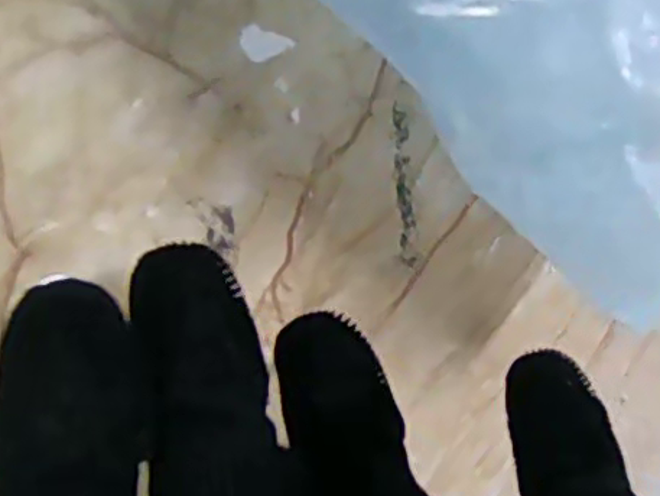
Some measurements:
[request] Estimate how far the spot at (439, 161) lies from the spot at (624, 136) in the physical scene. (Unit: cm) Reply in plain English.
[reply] As the crow flies, the spot at (624, 136) to the spot at (439, 161) is 6.8cm.
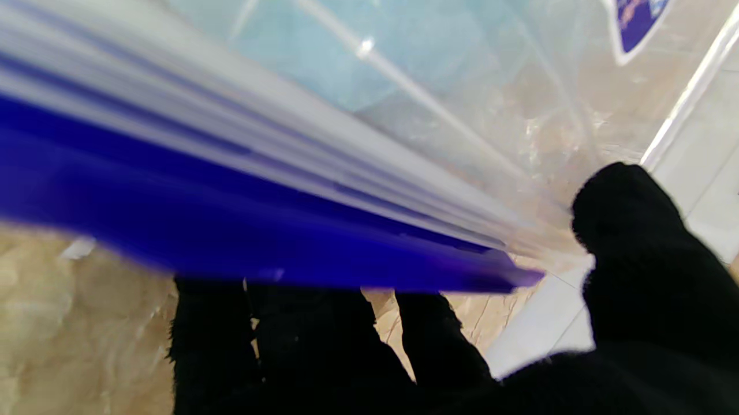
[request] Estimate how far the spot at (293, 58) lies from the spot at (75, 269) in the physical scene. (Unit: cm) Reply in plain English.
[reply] As the crow flies, the spot at (75, 269) to the spot at (293, 58) is 9.2cm.
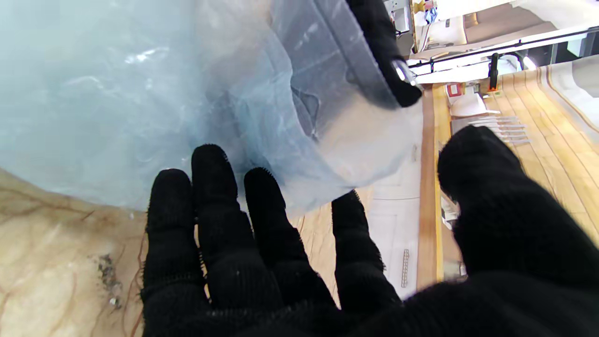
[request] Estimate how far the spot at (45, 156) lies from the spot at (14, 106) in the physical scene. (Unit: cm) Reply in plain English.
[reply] As the crow flies, the spot at (14, 106) to the spot at (45, 156) is 2.7cm.
